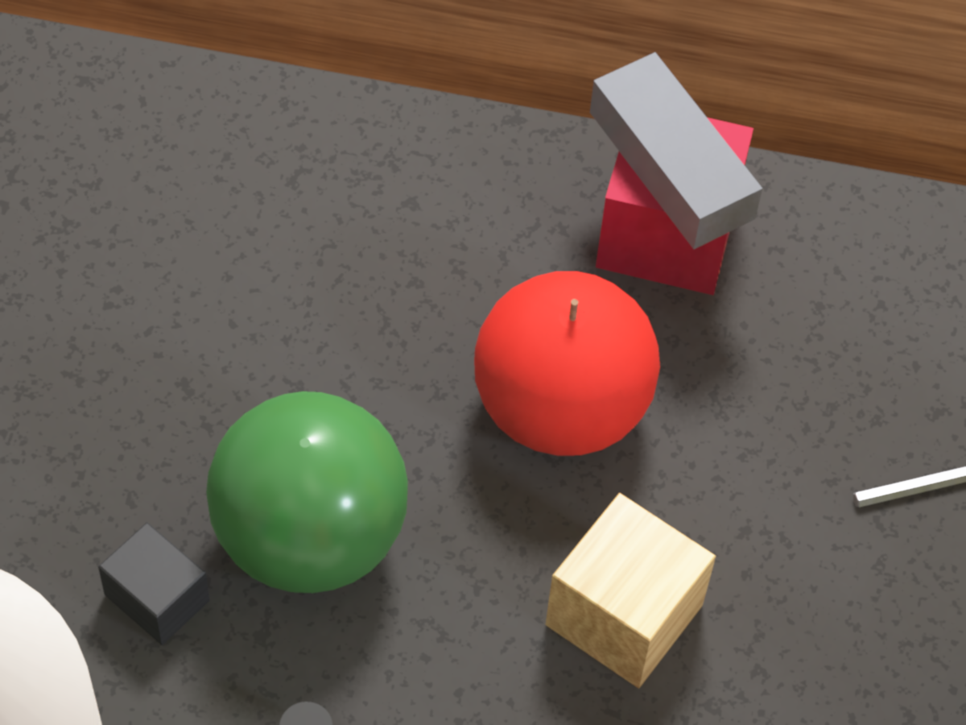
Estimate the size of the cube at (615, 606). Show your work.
True size ≈ 5.4 cm
Edges: (585, 652), (670, 527)
Size in pixels = sqrt((670 - 585)^2 + (652 - 527)^2) = 151 px
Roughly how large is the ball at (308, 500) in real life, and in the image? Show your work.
True size ≈ 6.7 cm
Edges: (293, 393), (321, 591)
Size in pixels = sqrt((321 - 293)^2 + (591 - 393)^2) = 200 px
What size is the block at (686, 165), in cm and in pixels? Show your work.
True size ≈ 7.3 cm
Edges: (615, 71), (735, 228)
Size in pixels = sqrt((735 - 615)^2 + (228 - 71)^2) = 198 px
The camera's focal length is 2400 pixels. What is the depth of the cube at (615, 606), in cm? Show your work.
Depth = focal length * true size / size in pixels = 2400 * 5.4 / 151 = 85.8 cm
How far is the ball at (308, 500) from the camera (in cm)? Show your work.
Depth = focal length * true size / size in pixels = 2400 * 6.7 / 200 = 80.4 cm
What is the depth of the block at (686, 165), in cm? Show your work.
Depth = focal length * true size / size in pixels = 2400 * 7.3 / 198 = 88.5 cm
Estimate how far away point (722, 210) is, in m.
0.848
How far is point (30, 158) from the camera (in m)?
0.926
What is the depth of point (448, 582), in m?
0.839
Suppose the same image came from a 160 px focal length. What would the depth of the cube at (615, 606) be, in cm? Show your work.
Depth = focal length * true size / size in pixels = 160 * 5.4 / 151 = 5.7 cm
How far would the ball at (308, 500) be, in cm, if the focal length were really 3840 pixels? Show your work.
Depth = focal length * true size / size in pixels = 3840 * 6.7 / 200 = 128.6 cm
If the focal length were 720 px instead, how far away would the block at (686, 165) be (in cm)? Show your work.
Depth = focal length * true size / size in pixels = 720 * 7.3 / 198 = 26.5 cm
